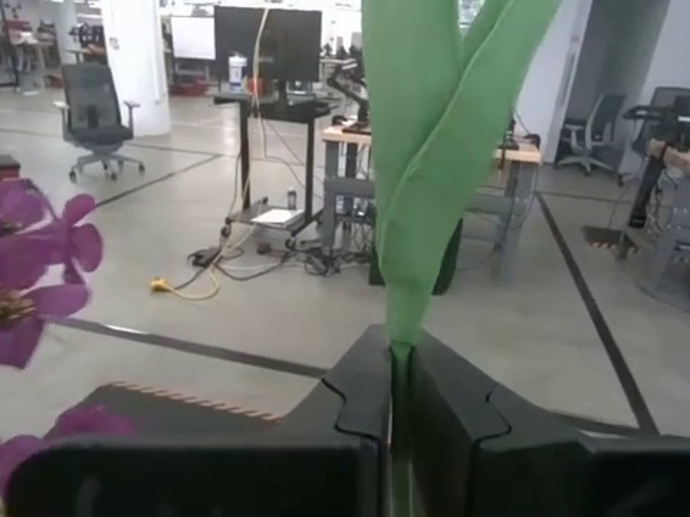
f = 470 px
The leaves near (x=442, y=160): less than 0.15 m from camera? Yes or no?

Yes

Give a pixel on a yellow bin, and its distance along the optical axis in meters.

No yellow bin in view, so I can't say.

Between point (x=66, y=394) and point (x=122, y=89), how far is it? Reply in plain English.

approx 3.8 m

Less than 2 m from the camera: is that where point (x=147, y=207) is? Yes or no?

No

